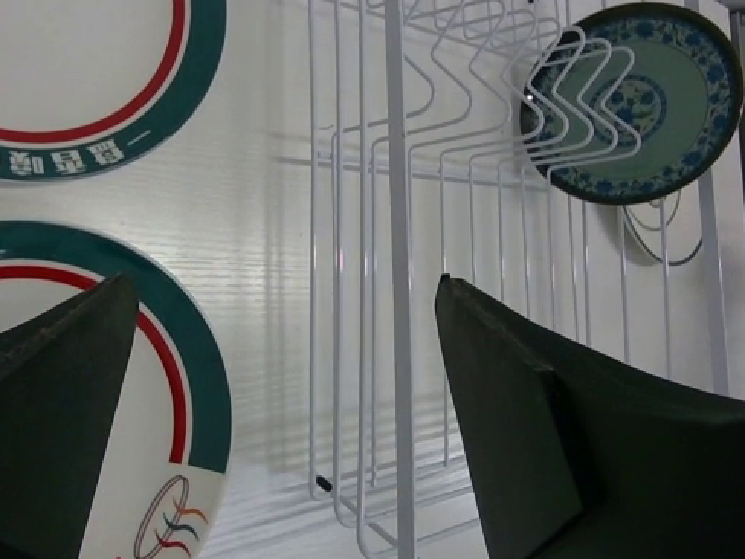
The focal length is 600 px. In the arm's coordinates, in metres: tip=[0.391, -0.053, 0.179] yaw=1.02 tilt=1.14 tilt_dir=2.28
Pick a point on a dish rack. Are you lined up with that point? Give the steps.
Dish rack: at (393, 155)
Going straight down, the gripper lands at: (100, 307)
Offset right in the image ≈ 0.098 m
Offset up in the image ≈ 0.065 m
Image right, in the arm's axes = (cos(yaw), sin(yaw)) = (cos(1.02), sin(1.02)) = (0.523, 0.852)
Image up, in the arm's axes = (-sin(yaw), cos(yaw)) = (-0.852, 0.523)
Move = offset right × image right + offset up × image up = 0.098 × (0.523, 0.852) + 0.065 × (-0.852, 0.523) = (-0.004, 0.117) m
New position = tip + move = (0.391, -0.053) + (-0.004, 0.117) = (0.387, 0.064) m
Length of the move = √((-0.004)² + 0.117²) = 0.117 m
Lined up (within 0.02 m)? 0.117 ≥ 0.02, so no
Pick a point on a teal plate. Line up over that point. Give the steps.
Teal plate: at (648, 101)
Going straight down, the gripper lands at: (100, 307)
Offset right in the image ≈ 0.352 m
Offset up in the image ≈ 0.145 m
Image right, in the arm's axes = (cos(yaw), sin(yaw)) = (cos(1.02), sin(1.02)) = (0.523, 0.852)
Image up, in the arm's axes = (-sin(yaw), cos(yaw)) = (-0.852, 0.523)
Move = offset right × image right + offset up × image up = 0.352 × (0.523, 0.852) + 0.145 × (-0.852, 0.523) = (0.061, 0.376) m
New position = tip + move = (0.391, -0.053) + (0.061, 0.376) = (0.452, 0.323) m
Length of the move = √(0.061² + 0.376²) = 0.381 m
Already lined up (within 0.02 m)? 0.381 ≥ 0.02, so no
